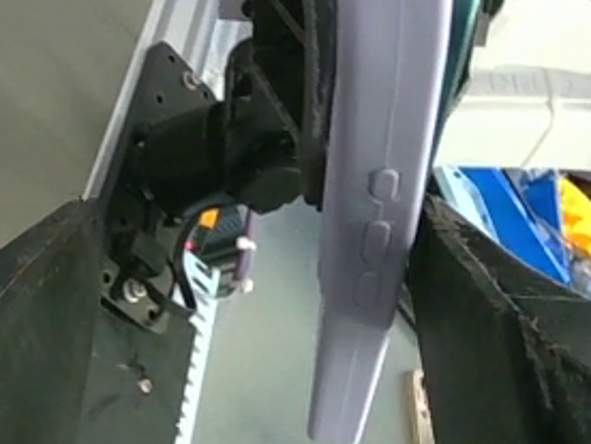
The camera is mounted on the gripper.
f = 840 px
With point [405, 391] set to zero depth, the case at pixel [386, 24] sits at -672 mm.
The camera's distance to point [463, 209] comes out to 860 mm.
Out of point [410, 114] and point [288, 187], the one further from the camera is point [288, 187].
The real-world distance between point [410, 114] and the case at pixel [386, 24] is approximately 14 mm.
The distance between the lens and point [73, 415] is 131 mm.
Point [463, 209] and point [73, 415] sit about 757 mm from each other.
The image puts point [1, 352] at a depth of 92 mm.
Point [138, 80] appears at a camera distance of 550 mm.
